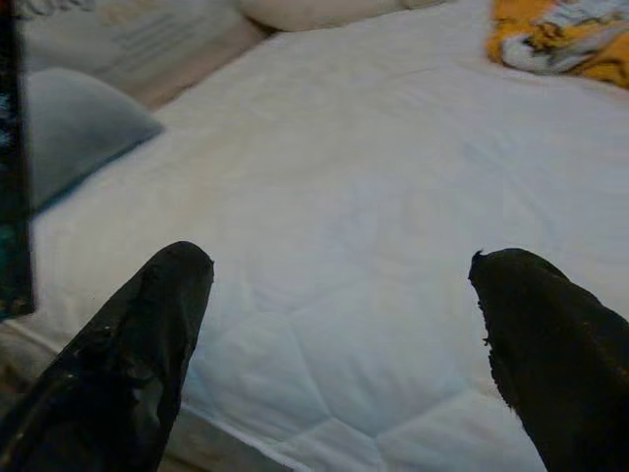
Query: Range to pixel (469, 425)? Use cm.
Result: Approximately 25.9 cm.
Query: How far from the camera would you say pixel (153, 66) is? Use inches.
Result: I'd estimate 38.7 in.
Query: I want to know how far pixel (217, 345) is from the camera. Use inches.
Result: About 13.8 in from the camera.
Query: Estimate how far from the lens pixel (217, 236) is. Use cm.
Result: It's 45.0 cm away.
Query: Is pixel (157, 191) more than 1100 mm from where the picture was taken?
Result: No
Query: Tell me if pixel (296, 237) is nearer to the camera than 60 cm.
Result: Yes
